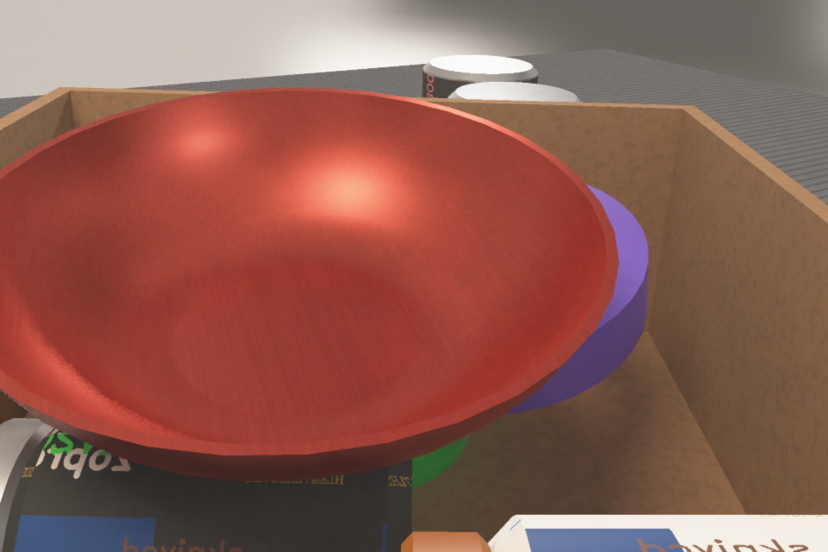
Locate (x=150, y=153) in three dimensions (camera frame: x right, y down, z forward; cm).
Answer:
(-8.7, -4.0, 28.4)

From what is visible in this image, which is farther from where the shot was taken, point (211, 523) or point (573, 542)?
point (211, 523)

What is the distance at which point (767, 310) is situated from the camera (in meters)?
0.304

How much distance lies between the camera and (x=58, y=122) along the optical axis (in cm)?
38.7

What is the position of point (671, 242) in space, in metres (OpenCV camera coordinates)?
(0.124, -0.016, 0.415)

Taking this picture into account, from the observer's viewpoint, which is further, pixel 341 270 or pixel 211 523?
pixel 341 270

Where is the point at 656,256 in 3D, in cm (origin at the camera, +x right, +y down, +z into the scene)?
(12.2, -1.0, 43.3)

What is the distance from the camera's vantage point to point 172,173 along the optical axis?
287mm

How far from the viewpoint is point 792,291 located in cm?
28.5

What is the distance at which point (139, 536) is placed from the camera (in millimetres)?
205

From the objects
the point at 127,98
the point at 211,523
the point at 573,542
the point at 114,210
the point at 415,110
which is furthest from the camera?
the point at 127,98

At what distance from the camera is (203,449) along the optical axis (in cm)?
16.2

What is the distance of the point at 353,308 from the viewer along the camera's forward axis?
10.44 inches

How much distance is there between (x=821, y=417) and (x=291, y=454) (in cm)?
17.8

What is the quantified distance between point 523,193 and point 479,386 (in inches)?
2.91

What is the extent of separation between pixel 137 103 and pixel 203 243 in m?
0.150

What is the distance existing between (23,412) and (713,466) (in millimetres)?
283

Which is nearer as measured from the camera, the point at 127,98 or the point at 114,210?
the point at 114,210

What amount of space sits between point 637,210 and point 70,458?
0.969 feet

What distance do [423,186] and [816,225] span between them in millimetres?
125

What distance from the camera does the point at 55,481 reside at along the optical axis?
0.211 m

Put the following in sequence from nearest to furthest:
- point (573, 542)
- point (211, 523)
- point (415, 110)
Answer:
point (573, 542), point (211, 523), point (415, 110)

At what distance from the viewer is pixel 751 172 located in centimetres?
32.1
